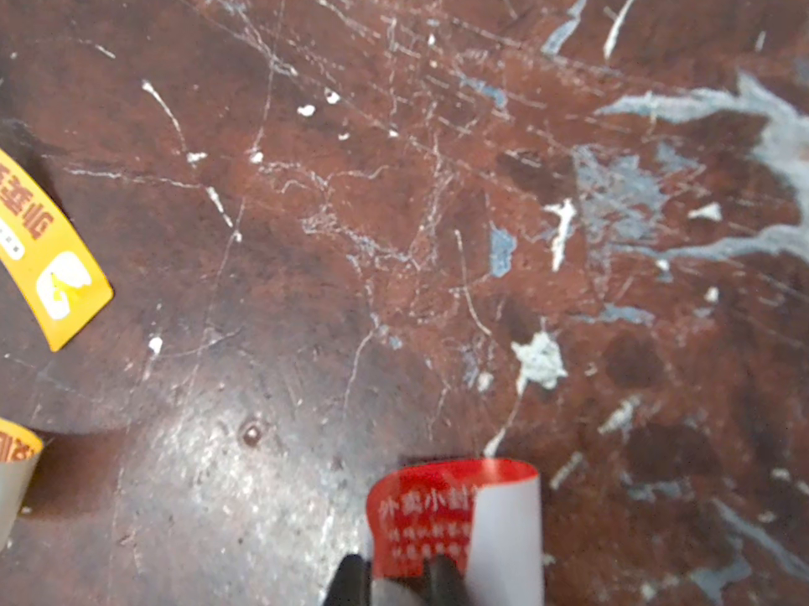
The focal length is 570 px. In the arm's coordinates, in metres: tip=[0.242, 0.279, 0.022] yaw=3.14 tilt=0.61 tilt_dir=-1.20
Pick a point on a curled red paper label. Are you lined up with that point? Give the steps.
Curled red paper label: at (424, 508)
Where the gripper would land, going straight down: (410, 554)
Offset right in the picture ~ 0.003 m
Offset up in the picture ~ 0.008 m
Picture right, in the arm's axes = (cos(yaw), sin(yaw)) = (cos(3.14), sin(3.14)) = (-1.000, 0.002)
Picture up, in the arm's axes = (-sin(yaw), cos(yaw)) = (-0.002, -1.000)
Move = offset right * picture right + offset up * picture up = 0.003 * (-1.000, 0.002) + 0.008 * (-0.002, -1.000) = (-0.003, -0.008) m
Target = tip + move = (0.242, 0.279) + (-0.003, -0.008) = (0.239, 0.271) m
Distance to move = sqrt((-0.003)**2 + (-0.008)**2) = 0.009 m
Lined up (within 0.02 m)? 0.009 < 0.02, so yes
